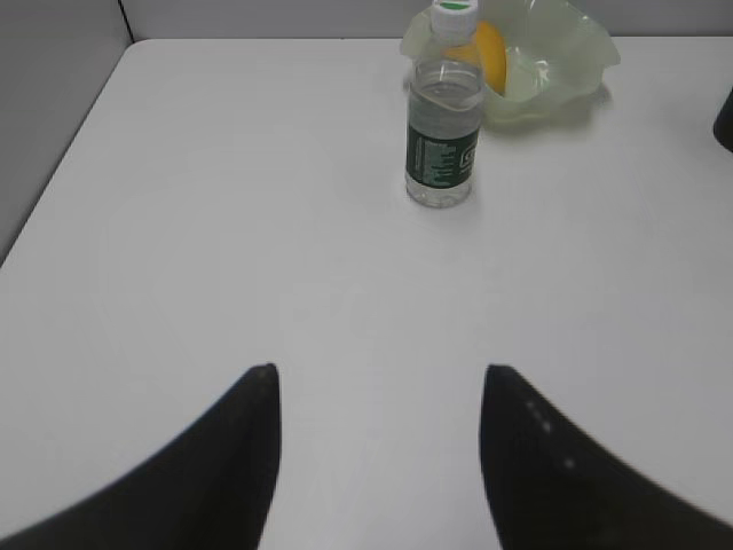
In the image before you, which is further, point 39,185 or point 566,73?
point 566,73

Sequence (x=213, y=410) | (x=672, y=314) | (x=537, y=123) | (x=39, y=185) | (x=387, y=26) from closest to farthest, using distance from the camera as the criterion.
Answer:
1. (x=213, y=410)
2. (x=672, y=314)
3. (x=39, y=185)
4. (x=537, y=123)
5. (x=387, y=26)

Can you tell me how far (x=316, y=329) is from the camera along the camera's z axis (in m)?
0.412

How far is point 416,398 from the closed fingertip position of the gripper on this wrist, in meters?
0.264

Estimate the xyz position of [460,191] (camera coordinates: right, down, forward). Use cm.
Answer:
(8.1, -5.5, 48.6)

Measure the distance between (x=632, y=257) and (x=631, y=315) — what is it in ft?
0.195

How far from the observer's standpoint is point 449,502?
0.332m

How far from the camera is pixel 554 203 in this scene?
0.498 metres

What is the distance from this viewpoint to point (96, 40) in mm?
625

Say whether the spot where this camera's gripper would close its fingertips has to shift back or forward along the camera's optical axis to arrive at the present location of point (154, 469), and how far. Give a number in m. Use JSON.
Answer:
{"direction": "back", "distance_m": 0.042}

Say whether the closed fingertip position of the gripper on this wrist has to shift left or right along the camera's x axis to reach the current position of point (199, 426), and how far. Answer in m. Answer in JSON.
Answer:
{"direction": "left", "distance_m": 0.029}

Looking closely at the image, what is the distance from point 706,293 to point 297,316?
30.9 centimetres

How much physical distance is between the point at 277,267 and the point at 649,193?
33.4cm

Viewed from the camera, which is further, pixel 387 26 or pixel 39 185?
pixel 387 26

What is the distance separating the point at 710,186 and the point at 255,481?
0.536m

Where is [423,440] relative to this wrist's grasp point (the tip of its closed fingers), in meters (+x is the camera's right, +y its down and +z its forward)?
(0.033, 0.085, 0.236)

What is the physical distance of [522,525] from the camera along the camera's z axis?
93 millimetres

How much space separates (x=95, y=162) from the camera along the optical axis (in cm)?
54.5

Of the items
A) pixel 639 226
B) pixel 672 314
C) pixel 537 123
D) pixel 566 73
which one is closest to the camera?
pixel 672 314

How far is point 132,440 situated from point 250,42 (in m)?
0.503

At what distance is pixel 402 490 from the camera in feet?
1.103

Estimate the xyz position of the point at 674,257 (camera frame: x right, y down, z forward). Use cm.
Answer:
(24.6, 0.1, 45.4)

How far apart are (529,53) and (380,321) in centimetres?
41.1

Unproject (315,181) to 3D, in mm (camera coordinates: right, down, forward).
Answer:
(-48, -69, 522)

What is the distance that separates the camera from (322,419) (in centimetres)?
36.6

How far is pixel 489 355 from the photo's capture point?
1.298ft
